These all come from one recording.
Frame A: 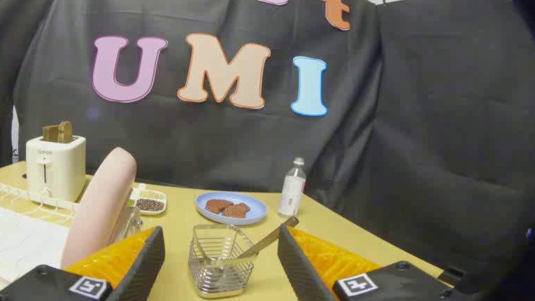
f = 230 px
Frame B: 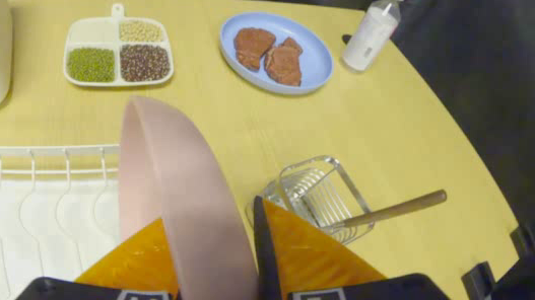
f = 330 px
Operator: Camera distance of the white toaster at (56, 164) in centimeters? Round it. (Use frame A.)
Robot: 32 centimeters
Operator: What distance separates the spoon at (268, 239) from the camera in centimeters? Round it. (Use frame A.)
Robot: 27 centimeters
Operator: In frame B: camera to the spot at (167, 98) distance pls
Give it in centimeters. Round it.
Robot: 44 centimeters
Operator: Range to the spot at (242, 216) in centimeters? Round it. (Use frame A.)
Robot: 60 centimeters
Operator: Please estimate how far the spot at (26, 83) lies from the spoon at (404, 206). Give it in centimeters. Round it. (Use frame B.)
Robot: 48 centimeters
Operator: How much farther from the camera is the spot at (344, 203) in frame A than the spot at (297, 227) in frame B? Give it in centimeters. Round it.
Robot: 111 centimeters
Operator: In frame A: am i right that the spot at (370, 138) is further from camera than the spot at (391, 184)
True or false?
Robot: true
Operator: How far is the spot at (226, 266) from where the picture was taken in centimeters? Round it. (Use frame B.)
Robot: 9 centimeters
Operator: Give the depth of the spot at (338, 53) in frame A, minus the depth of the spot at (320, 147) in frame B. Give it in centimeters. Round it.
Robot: 66 centimeters
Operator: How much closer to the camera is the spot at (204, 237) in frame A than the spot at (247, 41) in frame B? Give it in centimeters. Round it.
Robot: 24 centimeters
